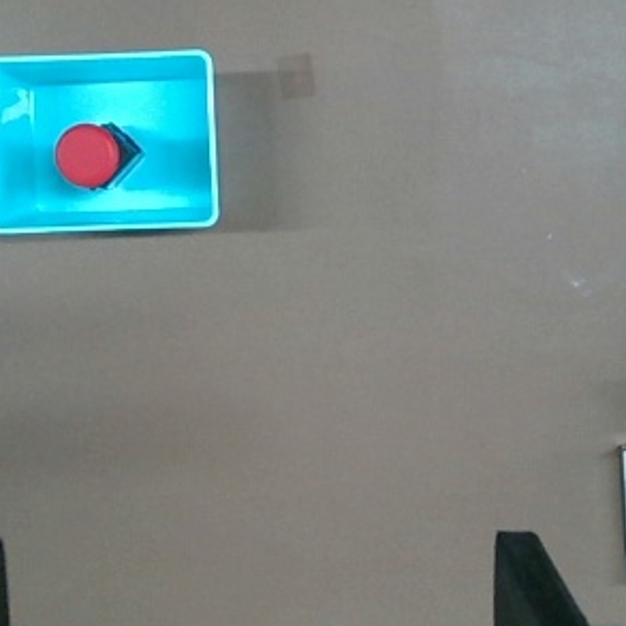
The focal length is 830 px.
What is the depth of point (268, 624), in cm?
61.1
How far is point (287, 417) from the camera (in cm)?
59.8
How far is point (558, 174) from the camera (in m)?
0.58
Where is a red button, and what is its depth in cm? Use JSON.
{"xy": [84, 152], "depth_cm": 50.3}
